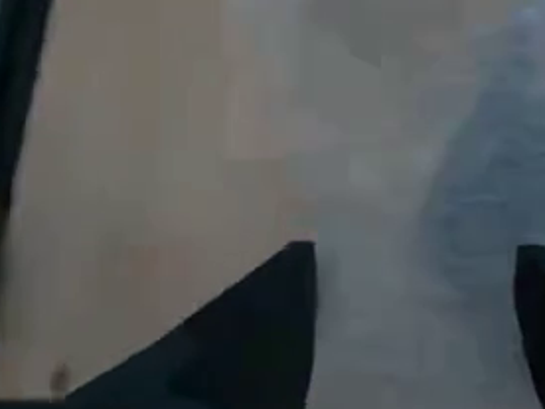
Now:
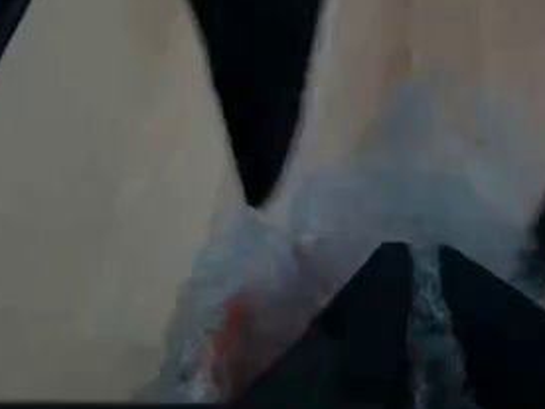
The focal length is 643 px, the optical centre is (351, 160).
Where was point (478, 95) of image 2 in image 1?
out of view
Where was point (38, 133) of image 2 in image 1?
[136, 4]
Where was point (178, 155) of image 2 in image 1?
[272, 14]
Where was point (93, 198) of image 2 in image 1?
[209, 51]
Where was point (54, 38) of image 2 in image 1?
out of view
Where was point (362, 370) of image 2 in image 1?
on the gripper
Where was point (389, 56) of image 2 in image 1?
out of view
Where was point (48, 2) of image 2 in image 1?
out of view
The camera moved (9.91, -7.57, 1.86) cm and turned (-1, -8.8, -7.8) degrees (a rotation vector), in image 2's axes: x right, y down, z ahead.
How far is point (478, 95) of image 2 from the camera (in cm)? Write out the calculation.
In image 1: out of view, so can't triangulate
Depth ≈ 34.7 cm
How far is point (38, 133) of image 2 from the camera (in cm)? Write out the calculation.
In image 1: (136, 4)
Lens distortion: small
With the camera's turn undone = (136, 4) rotated by (1, 8.8, 7.8) degrees = (263, -22)
Shift in x = 263 - 38 = 225 px
Pixels from centre = 263 - 351 = -88 px
Depth = (focal length × move right - pixels from centre × move ahead) / shift = (643 × 9.91 - (-88) × 1.86) / 225 = (6372.13 - (-163.68)) / 225 = 6535.81 / 225 = 29.0 cm
